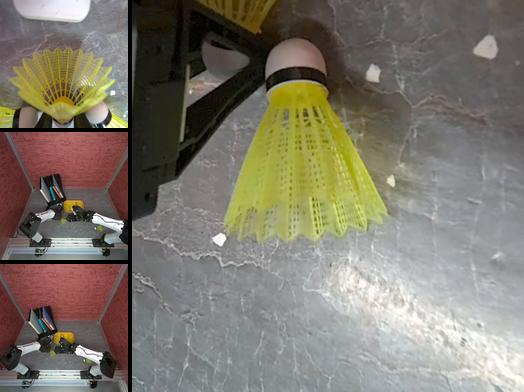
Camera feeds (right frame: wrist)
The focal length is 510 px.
Taking 80 millimeters as the threshold, is point [162, 39] beyond it from the camera?
Yes

Need depth of point [171, 58] from the camera. Give it in millimeters. A rough figure will do. Tell me briefly.
From the lens, point [171, 58] is about 154 millimeters away.

i need the depth for point [319, 325]
Give it in millimeters. A rough figure will do. Tell me briefly.
The range from the camera to point [319, 325] is 245 millimeters.

Which is closest to the camera between point [197, 323] and point [405, 313]? Answer in a sentence.
Of point [197, 323] and point [405, 313], the one in front from the camera's view is point [405, 313].

Which of point [506, 128] and point [246, 378] is at the greater distance from the camera? Tell me briefly.
For point [506, 128] versus point [246, 378], the deeper object is point [246, 378].

